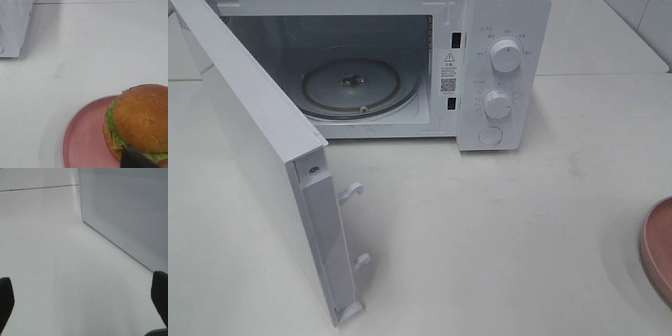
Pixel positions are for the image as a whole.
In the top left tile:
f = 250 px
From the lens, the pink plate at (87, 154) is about 0.382 metres away.
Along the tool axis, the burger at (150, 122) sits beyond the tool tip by 0.168 metres.
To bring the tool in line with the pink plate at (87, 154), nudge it right.
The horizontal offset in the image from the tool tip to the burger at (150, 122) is 0.125 metres to the right.
